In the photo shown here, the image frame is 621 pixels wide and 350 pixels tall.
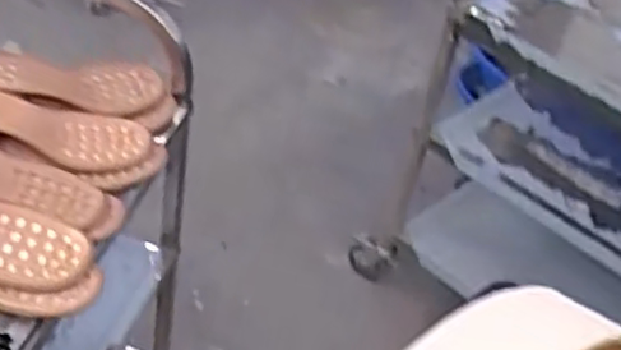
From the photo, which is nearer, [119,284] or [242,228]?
[119,284]

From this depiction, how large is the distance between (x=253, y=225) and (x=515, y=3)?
77.8 centimetres

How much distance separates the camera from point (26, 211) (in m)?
0.886

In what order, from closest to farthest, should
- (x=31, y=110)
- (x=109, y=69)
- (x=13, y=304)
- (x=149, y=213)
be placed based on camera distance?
(x=13, y=304) < (x=31, y=110) < (x=109, y=69) < (x=149, y=213)

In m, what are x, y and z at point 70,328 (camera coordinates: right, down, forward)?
(-0.333, 0.213, 1.166)

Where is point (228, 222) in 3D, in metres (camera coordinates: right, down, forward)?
(-0.190, 0.111, 1.958)

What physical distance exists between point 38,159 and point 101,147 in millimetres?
78

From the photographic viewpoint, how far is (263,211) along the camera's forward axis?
1964 millimetres

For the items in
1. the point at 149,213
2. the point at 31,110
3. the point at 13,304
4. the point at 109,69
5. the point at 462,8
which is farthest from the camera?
the point at 149,213

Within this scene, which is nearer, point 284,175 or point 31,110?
point 31,110

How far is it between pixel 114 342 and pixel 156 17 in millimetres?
450

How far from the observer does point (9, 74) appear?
1001mm

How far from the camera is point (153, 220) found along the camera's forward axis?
1.864 m

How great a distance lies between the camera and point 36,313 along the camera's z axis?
32.74 inches

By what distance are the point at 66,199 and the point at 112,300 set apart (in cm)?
29.2

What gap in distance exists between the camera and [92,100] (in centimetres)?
104.5

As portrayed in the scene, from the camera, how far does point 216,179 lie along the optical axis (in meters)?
1.988

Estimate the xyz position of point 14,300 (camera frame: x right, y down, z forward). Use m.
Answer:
(-0.298, 0.127, 0.841)

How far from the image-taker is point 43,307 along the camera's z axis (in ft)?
2.738

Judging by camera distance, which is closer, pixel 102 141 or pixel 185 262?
pixel 102 141

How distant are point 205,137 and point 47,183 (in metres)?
1.063

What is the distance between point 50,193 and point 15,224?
0.244 feet

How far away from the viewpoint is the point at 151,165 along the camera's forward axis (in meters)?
1.027
